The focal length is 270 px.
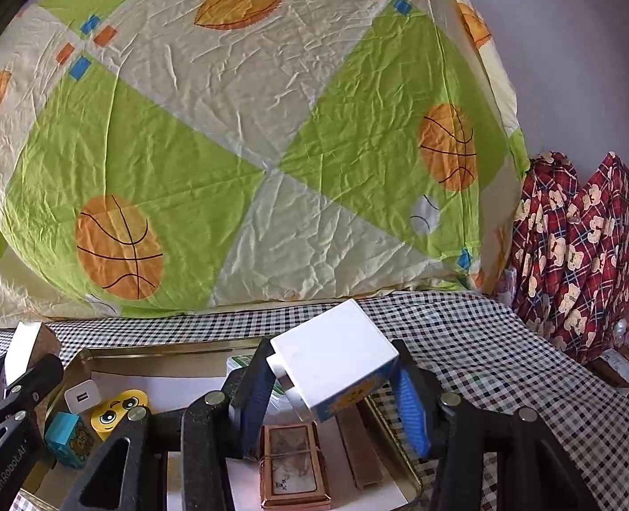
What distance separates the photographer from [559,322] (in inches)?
16.97

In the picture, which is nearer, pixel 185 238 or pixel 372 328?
pixel 372 328

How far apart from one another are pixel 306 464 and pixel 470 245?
45.3 centimetres

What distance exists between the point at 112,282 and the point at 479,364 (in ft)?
1.66

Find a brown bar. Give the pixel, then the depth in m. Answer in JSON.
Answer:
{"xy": [358, 448], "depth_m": 0.143}

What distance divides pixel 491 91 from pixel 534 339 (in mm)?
502

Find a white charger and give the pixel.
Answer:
[82,397]

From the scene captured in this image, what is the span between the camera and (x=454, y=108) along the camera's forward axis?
39.2 cm

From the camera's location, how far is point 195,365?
245 millimetres

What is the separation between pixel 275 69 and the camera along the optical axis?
1.060 ft

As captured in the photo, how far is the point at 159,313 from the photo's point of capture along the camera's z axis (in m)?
0.38

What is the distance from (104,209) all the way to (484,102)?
70.1 cm

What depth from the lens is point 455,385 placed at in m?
0.23

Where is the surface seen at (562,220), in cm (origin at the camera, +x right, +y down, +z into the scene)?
(56.4, -9.4, 43.3)

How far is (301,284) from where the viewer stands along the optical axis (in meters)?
0.41

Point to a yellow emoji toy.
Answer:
(114, 415)

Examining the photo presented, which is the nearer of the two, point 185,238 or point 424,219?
point 185,238

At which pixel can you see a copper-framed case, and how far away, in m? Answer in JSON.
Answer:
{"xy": [294, 475], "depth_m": 0.129}

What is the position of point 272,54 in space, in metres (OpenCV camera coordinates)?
(-0.066, -0.293, 0.315)

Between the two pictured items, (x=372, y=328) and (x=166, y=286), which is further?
(x=166, y=286)

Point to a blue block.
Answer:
[67, 440]

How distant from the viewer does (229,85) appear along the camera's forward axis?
31.4 centimetres
